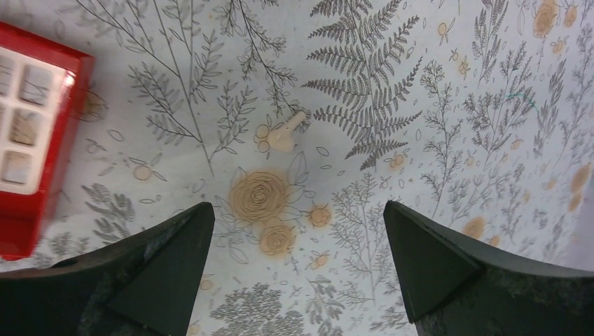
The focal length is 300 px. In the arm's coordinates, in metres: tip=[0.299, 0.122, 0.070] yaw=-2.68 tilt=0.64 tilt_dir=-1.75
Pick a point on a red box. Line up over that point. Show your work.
Red box: at (27, 210)
Spot straight below the gripper: (258, 164)
Error right in the picture ≈ -0.127 m
Error up in the picture ≈ -0.004 m
Picture right, in the arm's axes = (cos(yaw), sin(yaw)) = (cos(-2.68), sin(-2.68)) = (-0.895, -0.445)
Picture up, in the arm's axes = (-sin(yaw), cos(yaw)) = (0.445, -0.895)
Move = error right × picture right + error up × picture up = -0.127 × (-0.895, -0.445) + (-0.004) × (0.445, -0.895) = (0.112, 0.060) m
New position = tip + move = (0.299, 0.122) + (0.112, 0.060) = (0.411, 0.182) m
Distance to move = √(0.112² + 0.060²) = 0.127 m
Lined up to begin with (within 0.02 m)? 0.127 ≥ 0.02, so no
